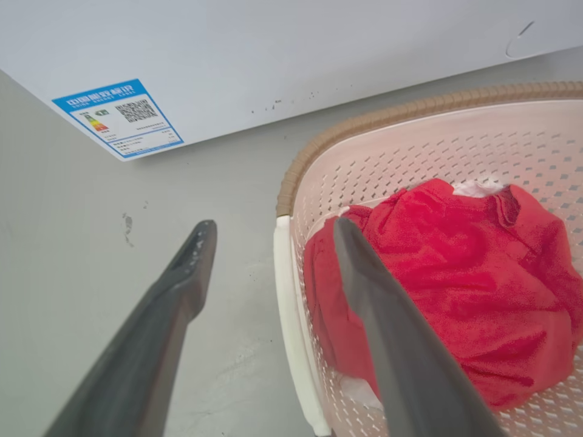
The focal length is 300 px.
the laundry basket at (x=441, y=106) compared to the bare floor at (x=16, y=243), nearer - The laundry basket.
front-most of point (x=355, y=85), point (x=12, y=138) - Point (x=355, y=85).
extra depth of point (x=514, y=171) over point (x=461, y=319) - 2 in.
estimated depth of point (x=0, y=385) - 14 in.
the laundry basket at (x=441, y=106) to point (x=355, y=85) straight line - 5 in.
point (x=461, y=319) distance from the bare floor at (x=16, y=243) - 21 in.
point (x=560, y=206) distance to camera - 12 in.
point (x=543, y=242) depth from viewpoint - 12 in.
